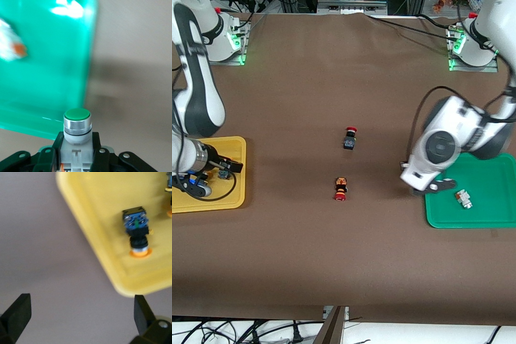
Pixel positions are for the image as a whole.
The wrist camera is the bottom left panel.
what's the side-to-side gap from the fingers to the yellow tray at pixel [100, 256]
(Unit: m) 0.018 metres right, more or less.
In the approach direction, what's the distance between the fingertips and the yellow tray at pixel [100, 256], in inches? 5.1 inches from the fingertips.
